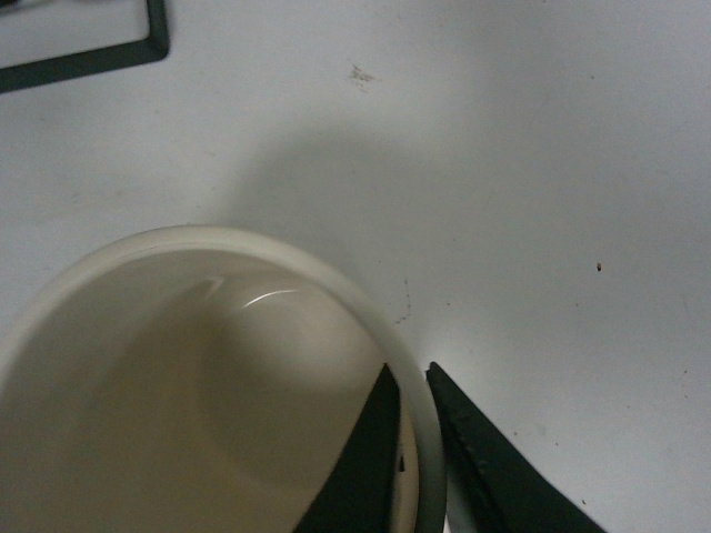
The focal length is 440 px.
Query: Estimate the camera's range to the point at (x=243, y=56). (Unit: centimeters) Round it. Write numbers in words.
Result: Eighteen centimetres
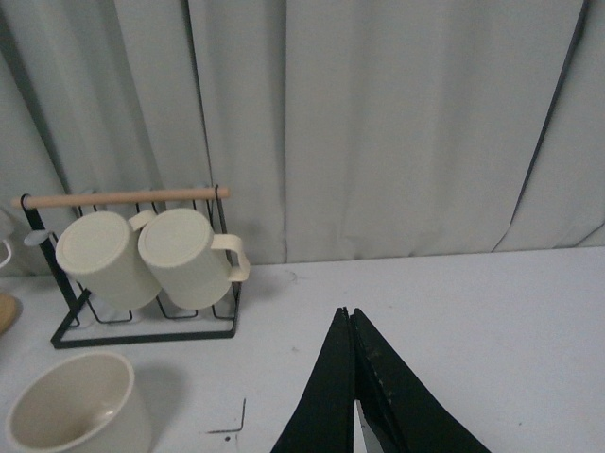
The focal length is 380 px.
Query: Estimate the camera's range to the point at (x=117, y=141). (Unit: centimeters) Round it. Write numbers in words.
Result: Forty-six centimetres
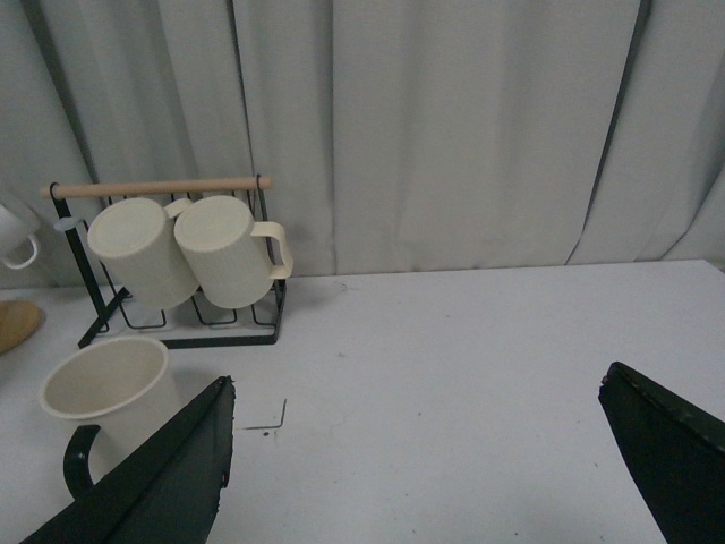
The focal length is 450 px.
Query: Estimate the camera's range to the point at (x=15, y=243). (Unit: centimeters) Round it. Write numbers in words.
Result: Fifty centimetres
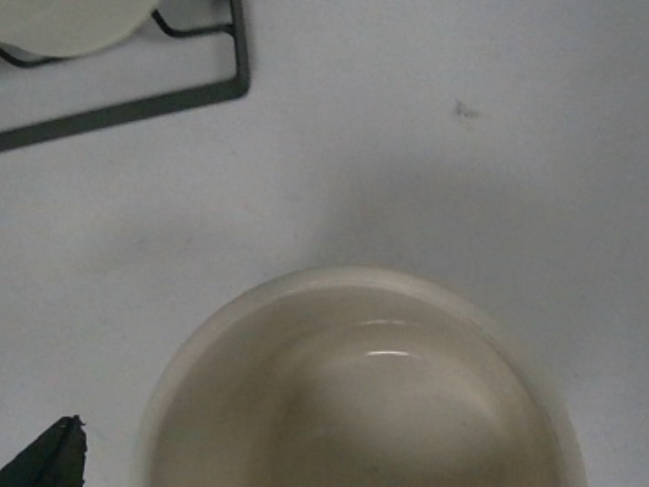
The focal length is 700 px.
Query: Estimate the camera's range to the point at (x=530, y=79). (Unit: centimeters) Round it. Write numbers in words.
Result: Twenty-five centimetres
